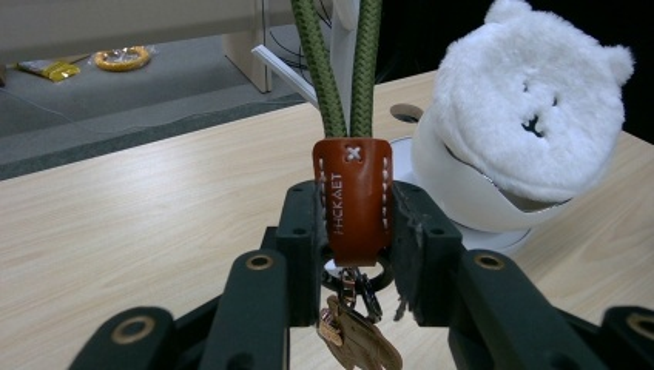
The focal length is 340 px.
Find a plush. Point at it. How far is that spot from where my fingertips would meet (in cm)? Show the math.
Where the fingertips would meet: pixel (357, 204), depth ≈ 11.2 cm
Plush: pixel (525, 114), depth ≈ 23.5 cm
Ahead = object depth − fingertip depth = 23.5 − 11.2 = 12.3 cm
Right of the fingertips ≈ 13.1 cm
Down from the fingertips ≈ -5.6 cm
Straight-line distance = √(ahead² + right² + down²) = √(12.3² + 13.1² + (-5.6)²) = 18.8 cm
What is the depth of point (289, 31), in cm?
203.9
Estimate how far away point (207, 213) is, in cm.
30.2
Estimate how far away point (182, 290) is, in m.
0.247
